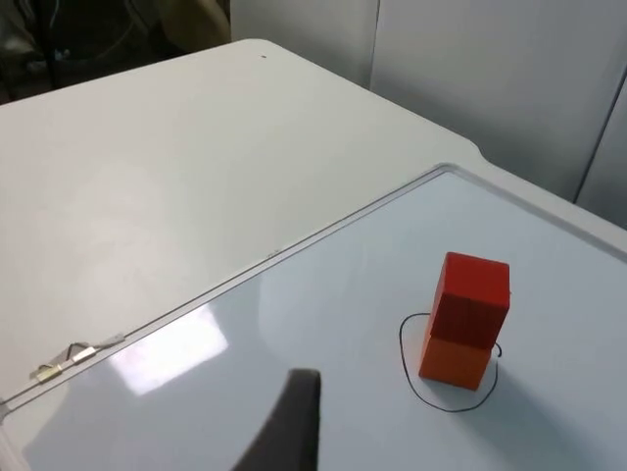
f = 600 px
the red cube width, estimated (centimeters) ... 5.1
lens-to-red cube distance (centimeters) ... 44.0
